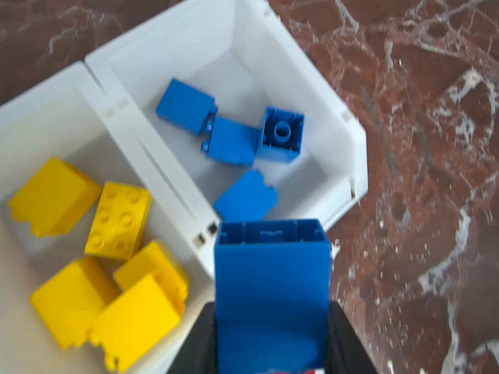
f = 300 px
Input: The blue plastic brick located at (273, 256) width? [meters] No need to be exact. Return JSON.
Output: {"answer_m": 0.03}
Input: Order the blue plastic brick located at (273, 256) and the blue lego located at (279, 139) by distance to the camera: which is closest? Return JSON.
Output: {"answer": "blue plastic brick"}
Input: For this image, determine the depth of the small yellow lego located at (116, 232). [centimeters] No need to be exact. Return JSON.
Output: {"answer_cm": 22}
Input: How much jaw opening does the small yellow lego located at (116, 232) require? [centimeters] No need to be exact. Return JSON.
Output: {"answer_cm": 3}
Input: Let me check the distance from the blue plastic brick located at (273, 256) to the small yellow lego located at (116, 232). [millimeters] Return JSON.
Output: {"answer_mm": 179}
